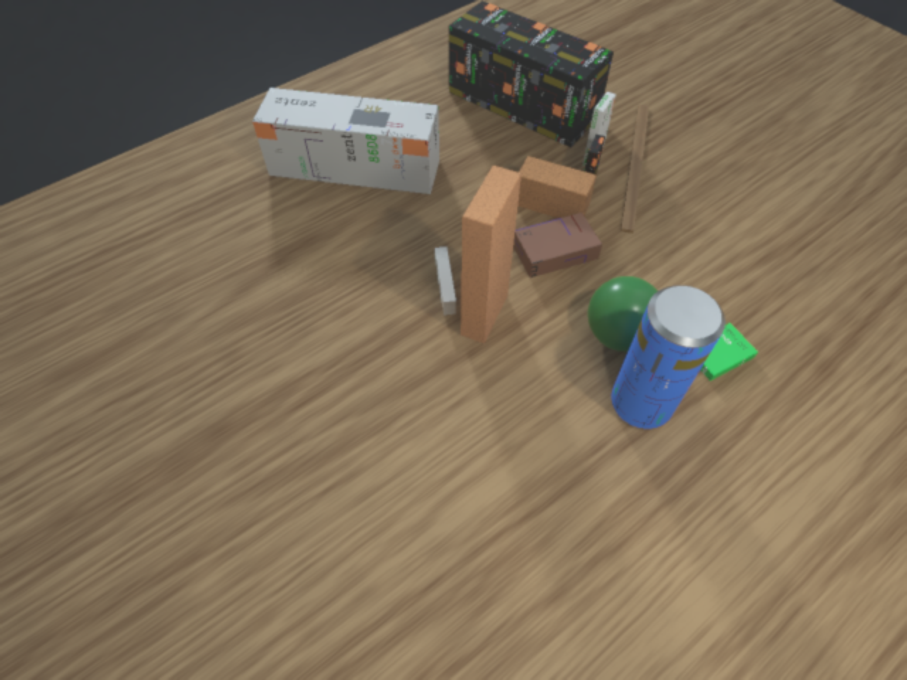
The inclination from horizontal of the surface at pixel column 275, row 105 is 0°.
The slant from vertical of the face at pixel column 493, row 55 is 0°.
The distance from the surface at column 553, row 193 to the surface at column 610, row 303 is 6.5 in.
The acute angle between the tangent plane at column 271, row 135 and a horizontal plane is 90°.
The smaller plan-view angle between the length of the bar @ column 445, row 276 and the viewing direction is 7°.
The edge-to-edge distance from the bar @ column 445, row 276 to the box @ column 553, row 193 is 4.1 in.
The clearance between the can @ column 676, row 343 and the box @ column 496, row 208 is 4.8 in.
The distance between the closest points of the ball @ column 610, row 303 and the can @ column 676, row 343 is 0.5 in.
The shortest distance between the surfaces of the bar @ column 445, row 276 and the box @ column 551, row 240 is 2.7 in.
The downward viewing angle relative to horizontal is 56°.
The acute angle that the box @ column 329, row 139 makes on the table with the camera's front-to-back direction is 80°.
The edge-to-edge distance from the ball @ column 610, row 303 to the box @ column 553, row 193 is 4.2 in.
